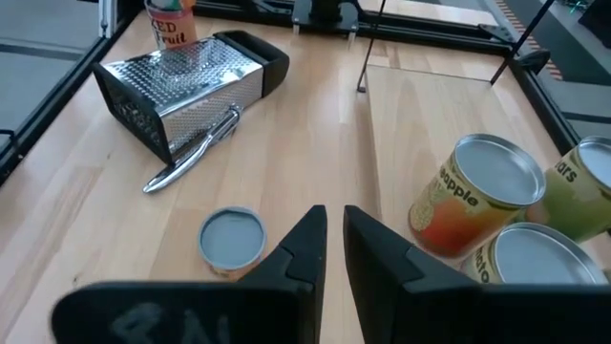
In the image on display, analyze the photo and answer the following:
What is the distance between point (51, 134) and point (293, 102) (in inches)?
12.43

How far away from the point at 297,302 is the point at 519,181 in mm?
257

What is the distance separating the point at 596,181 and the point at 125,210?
43.1cm

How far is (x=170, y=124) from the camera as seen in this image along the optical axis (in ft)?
1.118

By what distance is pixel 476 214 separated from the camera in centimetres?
23.6

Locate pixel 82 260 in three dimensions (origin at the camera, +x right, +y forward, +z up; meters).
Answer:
(-0.214, 0.298, -0.085)

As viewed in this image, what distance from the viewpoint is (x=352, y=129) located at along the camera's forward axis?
44.8 centimetres

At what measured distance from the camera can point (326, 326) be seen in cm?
28.7

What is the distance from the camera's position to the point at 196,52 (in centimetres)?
42.2

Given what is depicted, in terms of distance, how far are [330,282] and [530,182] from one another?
19.4cm

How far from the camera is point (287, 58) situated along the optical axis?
46.7 cm

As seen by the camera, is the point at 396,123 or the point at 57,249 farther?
the point at 396,123

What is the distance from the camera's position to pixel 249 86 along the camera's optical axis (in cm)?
42.3

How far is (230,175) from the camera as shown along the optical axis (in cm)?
37.7

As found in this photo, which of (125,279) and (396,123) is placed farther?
(396,123)

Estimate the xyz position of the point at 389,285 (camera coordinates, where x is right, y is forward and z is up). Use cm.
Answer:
(1.8, 6.5, -2.4)

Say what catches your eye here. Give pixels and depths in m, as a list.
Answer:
- peeler (192,154): 0.379 m

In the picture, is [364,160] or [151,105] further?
[364,160]
